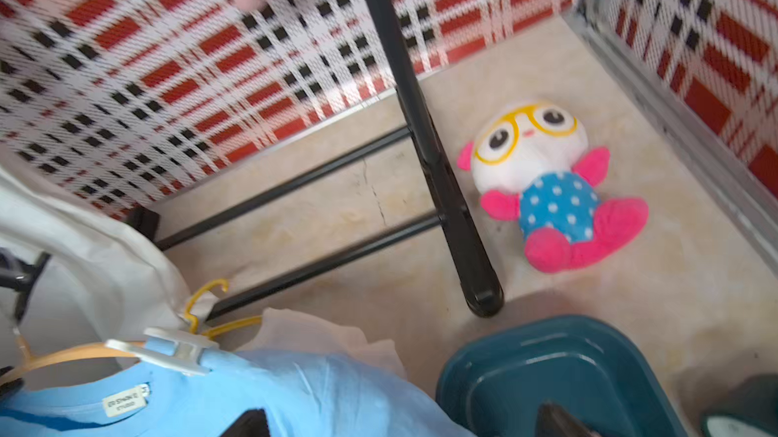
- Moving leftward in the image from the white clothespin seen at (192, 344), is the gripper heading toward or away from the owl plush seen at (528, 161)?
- away from
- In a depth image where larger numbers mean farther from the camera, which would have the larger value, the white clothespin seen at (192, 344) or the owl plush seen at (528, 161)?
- the owl plush
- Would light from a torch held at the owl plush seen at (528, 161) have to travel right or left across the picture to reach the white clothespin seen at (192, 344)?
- left
